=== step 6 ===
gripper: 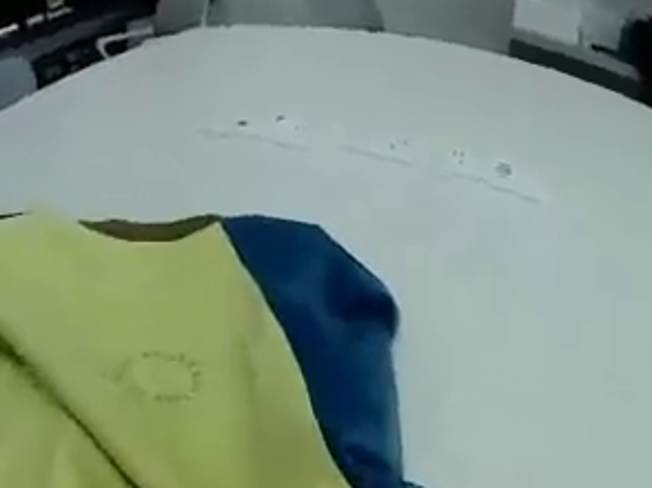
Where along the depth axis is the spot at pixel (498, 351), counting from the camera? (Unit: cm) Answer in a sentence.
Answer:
The spot at pixel (498, 351) lies at roughly 20.2 cm from the camera.
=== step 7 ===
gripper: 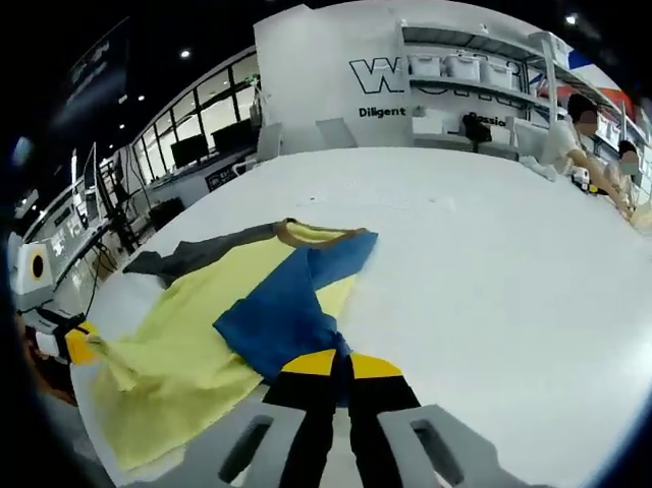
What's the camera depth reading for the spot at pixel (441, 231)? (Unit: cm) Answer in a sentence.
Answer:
The scene depth at the spot at pixel (441, 231) is 27.5 cm.
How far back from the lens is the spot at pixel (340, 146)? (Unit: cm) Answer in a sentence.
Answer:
The estimated depth of the spot at pixel (340, 146) from the camera is 170.0 cm.
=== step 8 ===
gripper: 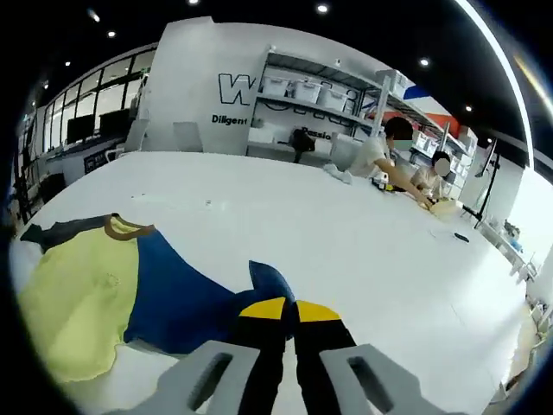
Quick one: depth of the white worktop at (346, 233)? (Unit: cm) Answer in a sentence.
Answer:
The estimated depth of the white worktop at (346, 233) from the camera is 40.2 cm.
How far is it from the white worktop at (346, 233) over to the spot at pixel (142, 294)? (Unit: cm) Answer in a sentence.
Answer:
The white worktop at (346, 233) and the spot at pixel (142, 294) are 40.4 cm apart.
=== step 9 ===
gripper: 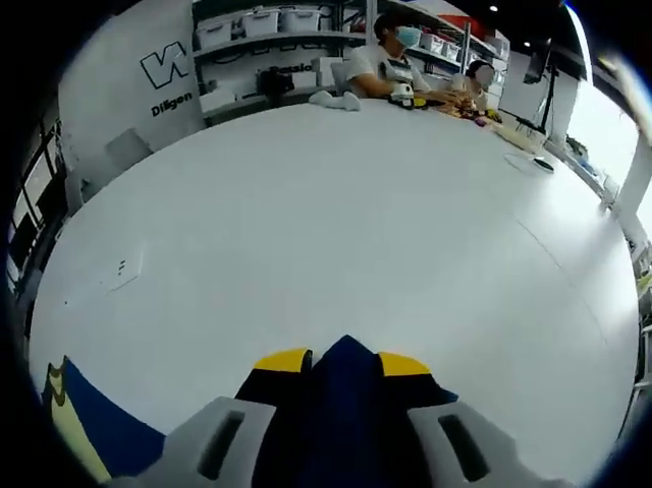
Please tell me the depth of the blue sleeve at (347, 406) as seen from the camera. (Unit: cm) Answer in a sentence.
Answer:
Measured from the camera, the blue sleeve at (347, 406) is 8.8 cm away.
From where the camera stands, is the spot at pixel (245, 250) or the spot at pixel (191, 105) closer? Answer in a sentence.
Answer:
Looking at the spot at pixel (245, 250) and the spot at pixel (191, 105), what sits nearer the lens is the spot at pixel (245, 250).
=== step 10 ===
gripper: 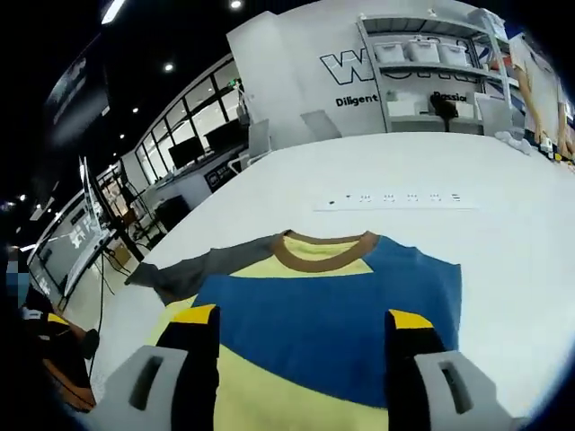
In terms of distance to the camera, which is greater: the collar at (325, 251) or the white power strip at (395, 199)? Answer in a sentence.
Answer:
Looking at the collar at (325, 251) and the white power strip at (395, 199), the one further back is the white power strip.
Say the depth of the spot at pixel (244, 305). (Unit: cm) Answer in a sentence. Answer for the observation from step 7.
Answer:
The spot at pixel (244, 305) has a depth from the camera of 16.9 cm.
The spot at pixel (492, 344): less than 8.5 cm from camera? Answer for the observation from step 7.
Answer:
No
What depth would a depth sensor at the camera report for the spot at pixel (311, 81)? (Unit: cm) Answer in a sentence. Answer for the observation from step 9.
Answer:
From the lens, the spot at pixel (311, 81) is about 142.9 cm away.
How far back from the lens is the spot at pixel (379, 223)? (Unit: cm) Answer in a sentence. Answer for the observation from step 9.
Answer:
Seen from the camera, the spot at pixel (379, 223) lies at a depth of 19.4 cm.
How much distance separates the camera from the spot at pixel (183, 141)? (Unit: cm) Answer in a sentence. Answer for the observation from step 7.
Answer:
The camera is separated from the spot at pixel (183, 141) by 188.6 cm.
